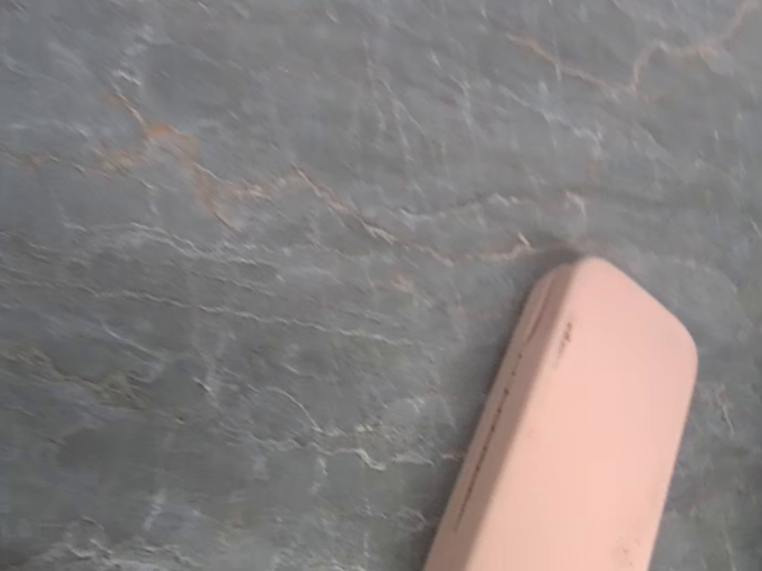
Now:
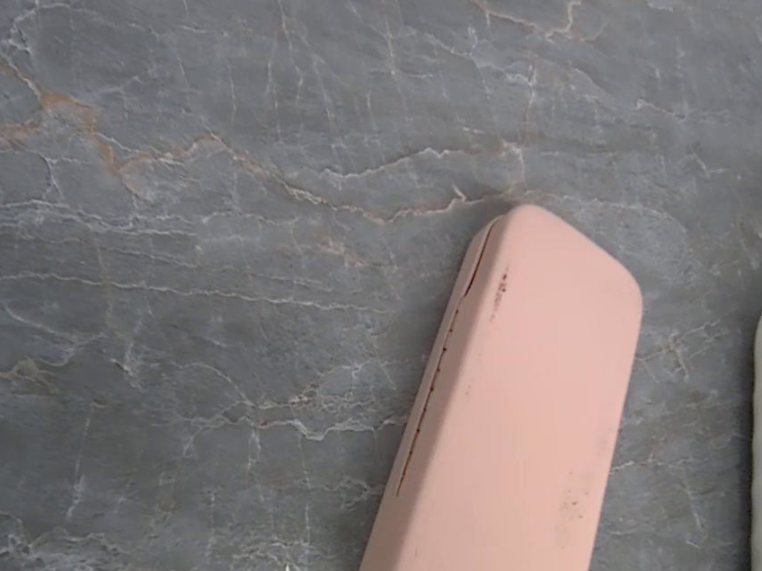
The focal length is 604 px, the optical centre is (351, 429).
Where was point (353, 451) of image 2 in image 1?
[412, 482]
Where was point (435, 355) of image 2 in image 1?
[495, 396]
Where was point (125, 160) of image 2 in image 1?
[217, 190]
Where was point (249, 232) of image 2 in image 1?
[327, 266]
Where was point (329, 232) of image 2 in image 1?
[400, 269]
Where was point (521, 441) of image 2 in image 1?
[578, 486]
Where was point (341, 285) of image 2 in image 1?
[409, 321]
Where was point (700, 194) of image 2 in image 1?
[752, 254]
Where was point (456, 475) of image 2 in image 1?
[515, 515]
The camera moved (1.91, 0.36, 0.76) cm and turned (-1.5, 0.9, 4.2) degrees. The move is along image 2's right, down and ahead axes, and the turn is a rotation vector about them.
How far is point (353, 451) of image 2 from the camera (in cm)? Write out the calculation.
Match in image 1: (412, 482)
Lens distortion: small
Corrected for the turn = (412, 482) rotated by (1.5, -0.9, -4.2) degrees = (405, 462)
Shift in x = 405 - 353 = 52 px
Pixels from centre = 405 - 351 = 54 px
Depth = (focal length * move right - pixels from centre * move ahead) / shift = (604 * 1.91 - 54 * 0.76) / 52 = (1153.64 - 41.04) / 52 = 1112.6 / 52 = 21.4 cm
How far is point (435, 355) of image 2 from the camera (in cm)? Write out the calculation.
Match in image 1: (495, 396)
Lens distortion: small
Corrected for the turn = (495, 396) rotated by (1.5, -0.9, -4.2) degrees = (482, 370)
Shift in x = 482 - 435 = 47 px
Pixels from centre = 482 - 351 = 131 px
Depth = (focal length * move right - pixels from centre * move ahead) / shift = (604 * 1.91 - 131 * 0.76) / 47 = (1153.64 - 99.56) / 47 = 1054.08 / 47 = 22.4 cm
